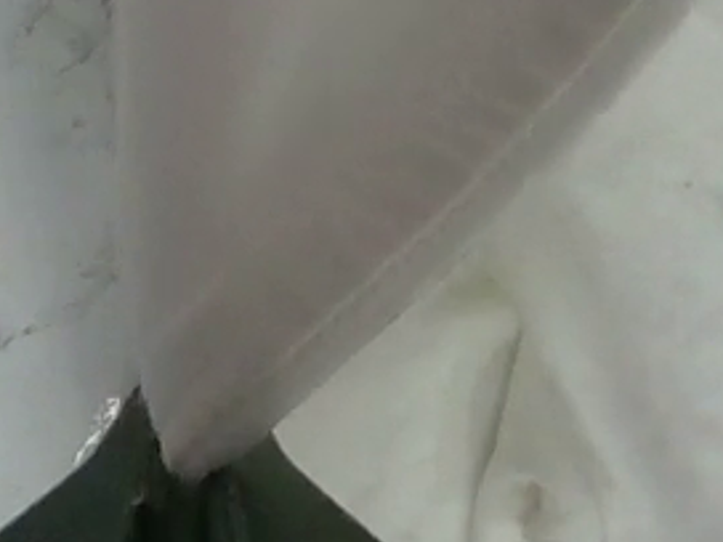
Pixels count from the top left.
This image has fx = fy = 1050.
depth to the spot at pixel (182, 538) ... 3.5 inches
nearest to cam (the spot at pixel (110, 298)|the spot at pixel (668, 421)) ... the spot at pixel (110, 298)
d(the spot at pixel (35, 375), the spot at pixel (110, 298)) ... 1.0 inches
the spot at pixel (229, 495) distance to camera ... 3.8 inches
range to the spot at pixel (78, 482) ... 3.9 inches
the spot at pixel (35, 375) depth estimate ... 8.5 inches
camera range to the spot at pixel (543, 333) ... 9.7 inches
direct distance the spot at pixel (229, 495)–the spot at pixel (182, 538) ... 0.3 inches
